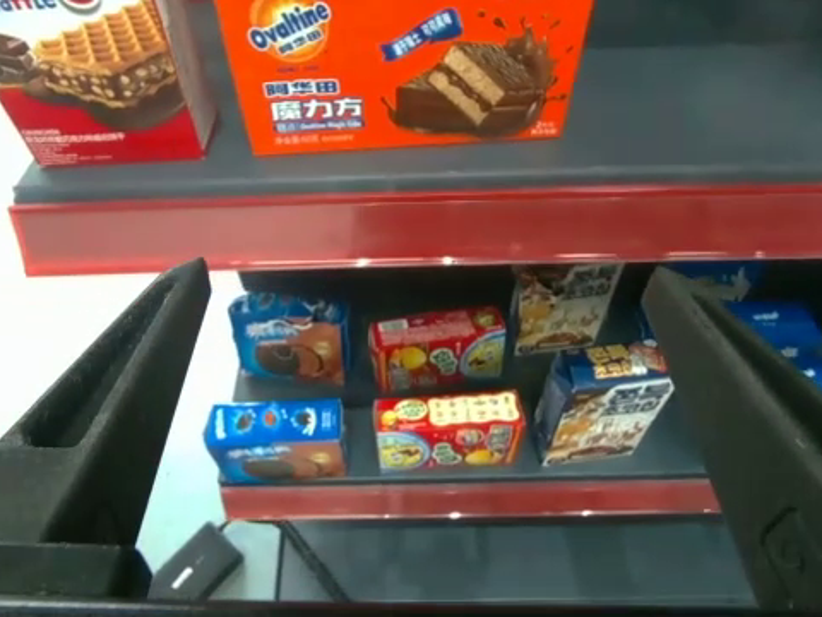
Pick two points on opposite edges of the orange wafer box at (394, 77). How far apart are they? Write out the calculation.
Real span ~ 17.2 cm
Endpoints: (235, 77), (574, 77)
Span in pixels = 574 - 235 = 339 px
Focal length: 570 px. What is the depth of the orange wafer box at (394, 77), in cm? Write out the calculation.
Depth = focal length * real span / span in pixels = 570 * 17.2 / 339 = 28.9 cm
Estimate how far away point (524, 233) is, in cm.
30.5
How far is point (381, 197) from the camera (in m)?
0.297
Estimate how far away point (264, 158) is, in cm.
31.6
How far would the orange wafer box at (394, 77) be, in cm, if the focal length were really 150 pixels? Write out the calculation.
Depth = focal length * real span / span in pixels = 150 * 17.2 / 339 = 7.6 cm
